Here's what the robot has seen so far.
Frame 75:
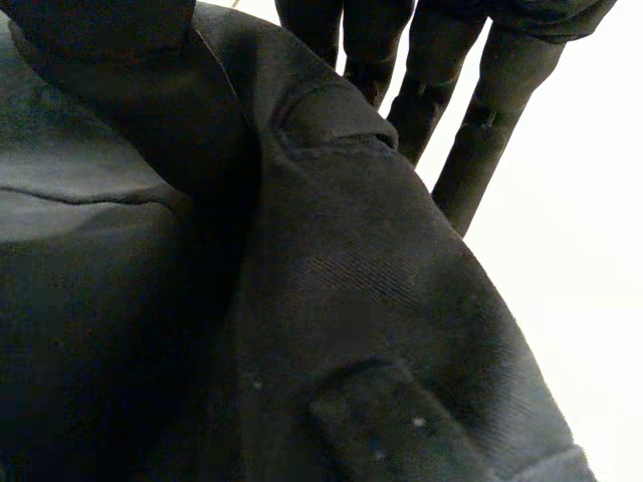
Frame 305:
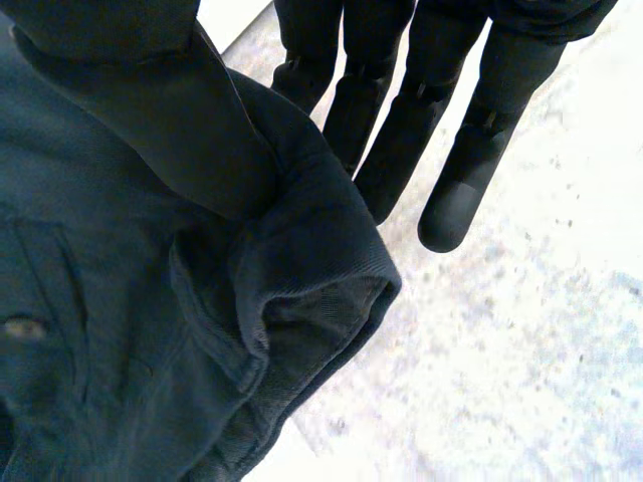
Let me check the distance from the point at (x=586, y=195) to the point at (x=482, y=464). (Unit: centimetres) 44.1
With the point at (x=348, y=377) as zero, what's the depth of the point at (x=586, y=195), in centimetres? -9.2
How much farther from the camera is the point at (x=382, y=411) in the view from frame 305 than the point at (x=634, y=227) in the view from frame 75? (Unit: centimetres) 14.2
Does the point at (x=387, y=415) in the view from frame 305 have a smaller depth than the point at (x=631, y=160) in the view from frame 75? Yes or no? No
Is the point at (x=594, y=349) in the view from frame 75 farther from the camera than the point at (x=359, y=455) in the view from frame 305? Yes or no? No
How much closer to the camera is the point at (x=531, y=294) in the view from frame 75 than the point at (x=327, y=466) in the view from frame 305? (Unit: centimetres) 13.0
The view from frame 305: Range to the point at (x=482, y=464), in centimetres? 59.8
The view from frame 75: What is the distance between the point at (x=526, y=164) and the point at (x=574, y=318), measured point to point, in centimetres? 23.3
